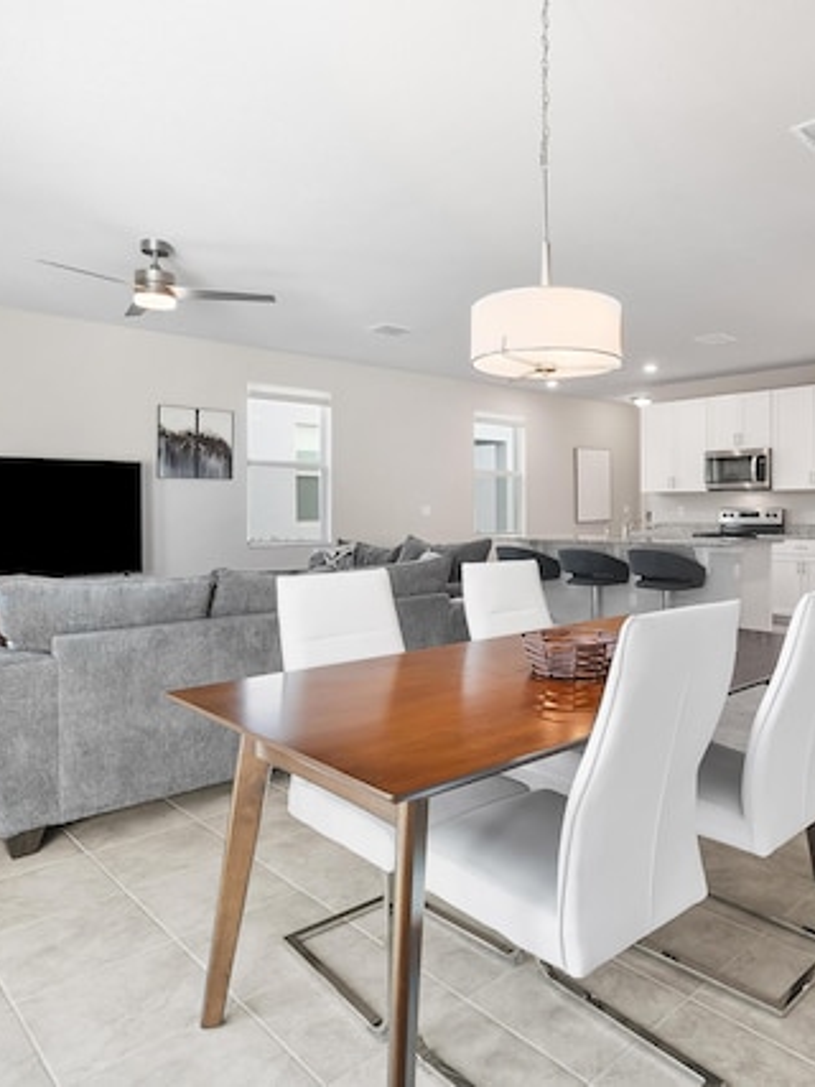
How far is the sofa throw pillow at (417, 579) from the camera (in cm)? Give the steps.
Edge pixels: (390, 579), (450, 573)
Real size ≈ 29.9 cm
Apparent size = sqrt((450 - 390)^2 + (579 - 573)^2) = 60 px
Focal length ≈ 770 px
Depth = focal length * real size / apparent size = 770 * 29.9 / 60 = 383.7 cm
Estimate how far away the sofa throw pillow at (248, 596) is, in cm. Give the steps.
Edge pixels: (212, 595), (276, 595)
Real size ≈ 25.7 cm
Apparent size = 276 - 212 = 64 px
Depth = focal length * real size / apparent size = 770 * 25.7 / 64 = 309.2 cm
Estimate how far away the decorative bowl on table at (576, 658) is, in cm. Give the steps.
Edge pixels: (524, 647), (615, 647)
Real size ≈ 23.6 cm
Apparent size = 615 - 524 = 91 px
Depth = focal length * real size / apparent size = 770 * 23.6 / 91 = 199.7 cm
